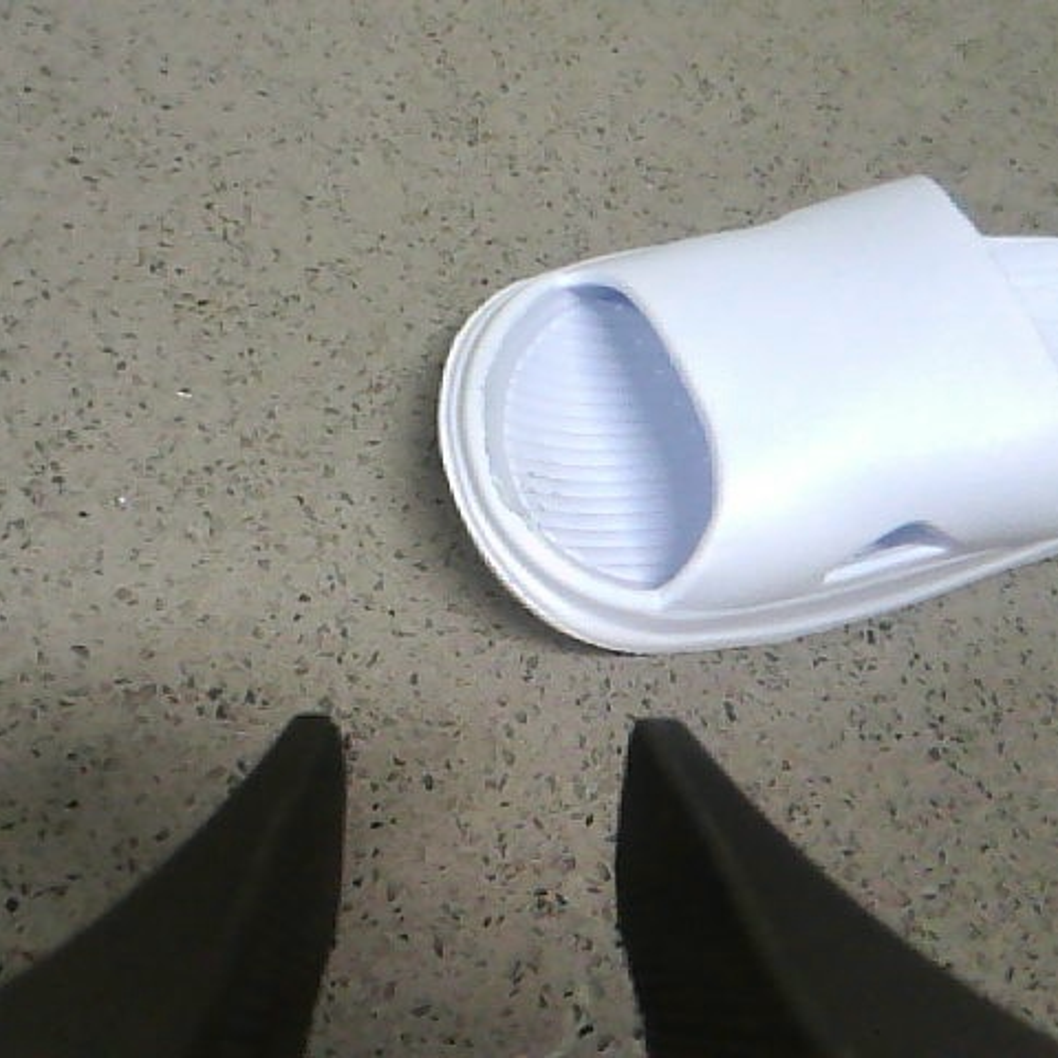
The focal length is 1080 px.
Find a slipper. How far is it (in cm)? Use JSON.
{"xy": [836, 413], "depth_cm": 22.0}
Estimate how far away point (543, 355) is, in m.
0.234
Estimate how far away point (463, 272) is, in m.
0.273
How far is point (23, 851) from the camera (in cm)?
18.9
